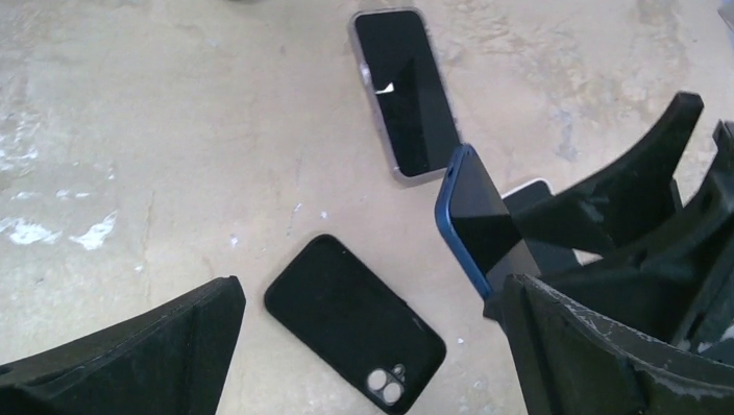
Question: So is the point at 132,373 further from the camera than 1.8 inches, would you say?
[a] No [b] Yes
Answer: b

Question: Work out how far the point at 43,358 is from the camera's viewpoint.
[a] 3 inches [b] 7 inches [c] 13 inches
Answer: a

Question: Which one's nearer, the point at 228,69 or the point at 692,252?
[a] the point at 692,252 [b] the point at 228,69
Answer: a

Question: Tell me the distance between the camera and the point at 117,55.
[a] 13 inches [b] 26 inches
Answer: a

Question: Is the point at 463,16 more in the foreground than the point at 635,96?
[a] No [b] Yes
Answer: b

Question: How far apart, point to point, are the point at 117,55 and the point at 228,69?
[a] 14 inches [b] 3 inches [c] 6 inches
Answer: b

